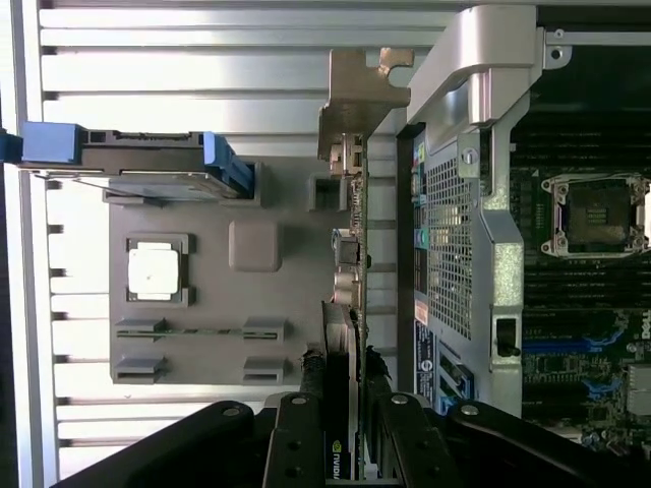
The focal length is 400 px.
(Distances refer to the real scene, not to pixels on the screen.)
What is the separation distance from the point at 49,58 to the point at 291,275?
29.6 cm

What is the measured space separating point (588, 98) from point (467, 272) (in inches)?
7.59

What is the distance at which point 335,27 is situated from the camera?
1.188ft

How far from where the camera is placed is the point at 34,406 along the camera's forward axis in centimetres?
36.9

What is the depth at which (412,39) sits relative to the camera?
36.3cm

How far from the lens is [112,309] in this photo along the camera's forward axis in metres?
0.358

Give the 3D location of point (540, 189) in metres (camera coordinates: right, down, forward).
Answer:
(0.191, -0.052, 0.352)

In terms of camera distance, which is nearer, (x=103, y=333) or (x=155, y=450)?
(x=155, y=450)

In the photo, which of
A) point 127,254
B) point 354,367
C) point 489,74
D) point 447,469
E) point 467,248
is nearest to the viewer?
point 447,469

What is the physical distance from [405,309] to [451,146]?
0.155 m

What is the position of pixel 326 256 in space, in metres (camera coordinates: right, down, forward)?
(0.001, 0.007, 0.365)

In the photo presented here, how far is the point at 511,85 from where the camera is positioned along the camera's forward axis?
202 mm

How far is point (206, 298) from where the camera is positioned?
1.188 feet

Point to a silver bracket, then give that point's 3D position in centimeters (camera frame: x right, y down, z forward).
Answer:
(358, 92), at (1.0, -4.5, 11.5)

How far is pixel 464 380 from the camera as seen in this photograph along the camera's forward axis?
23.2 centimetres

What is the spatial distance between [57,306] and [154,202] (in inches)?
5.53

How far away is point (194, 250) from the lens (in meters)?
0.359

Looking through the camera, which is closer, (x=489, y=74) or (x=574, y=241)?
(x=489, y=74)
